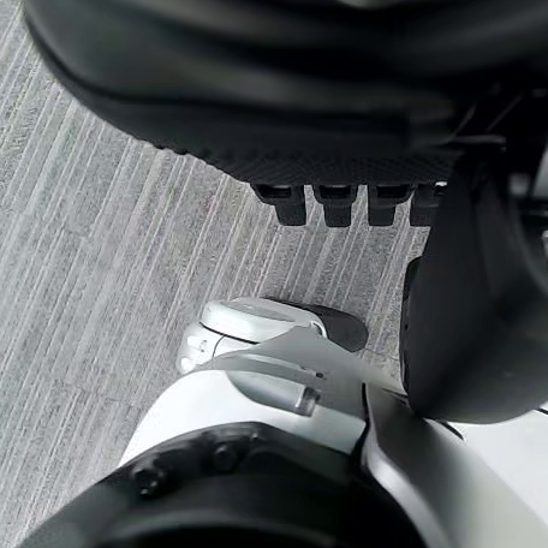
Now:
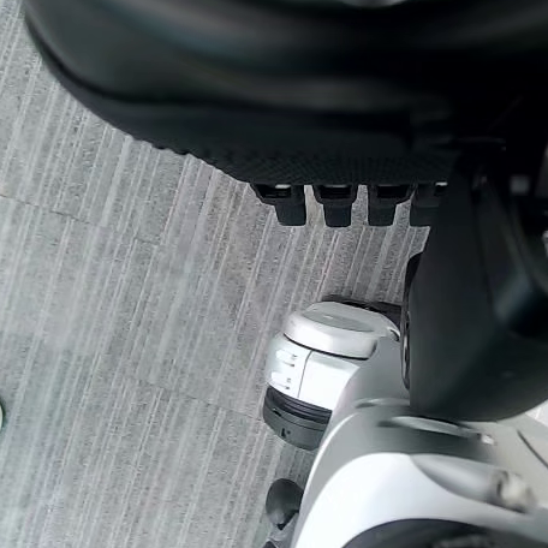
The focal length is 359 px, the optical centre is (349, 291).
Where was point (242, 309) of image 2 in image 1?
[173, 307]
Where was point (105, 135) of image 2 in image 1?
[39, 122]
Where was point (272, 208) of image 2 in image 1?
[212, 207]
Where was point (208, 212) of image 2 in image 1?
[144, 206]
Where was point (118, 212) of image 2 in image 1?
[45, 200]
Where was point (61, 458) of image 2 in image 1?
out of view
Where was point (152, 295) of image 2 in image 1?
[75, 288]
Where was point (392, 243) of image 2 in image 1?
[332, 248]
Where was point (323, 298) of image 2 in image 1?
[260, 299]
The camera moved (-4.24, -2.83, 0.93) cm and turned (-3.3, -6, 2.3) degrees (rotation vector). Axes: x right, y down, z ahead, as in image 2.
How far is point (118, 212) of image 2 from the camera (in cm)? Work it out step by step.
In image 1: (45, 200)
Lens distortion: small
With the camera's turn undone = (45, 200) rotated by (3.3, 6, -2.3) degrees = (97, 197)
Parallax in x = 97 - 118 = -21 px
Pixels from centre = 97 - 349 = -252 px
Depth = (focal length * move right - pixels from centre * move ahead) / parallax = (359 * (-4.24) - (-252) * 0.93) / (-21) = (-1522.16 - (-234.36)) / (-21) = -1287.8 / (-21) = 61.3 cm
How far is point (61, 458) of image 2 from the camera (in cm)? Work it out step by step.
In image 1: out of view, so can't triangulate
Depth ≈ 62.4 cm
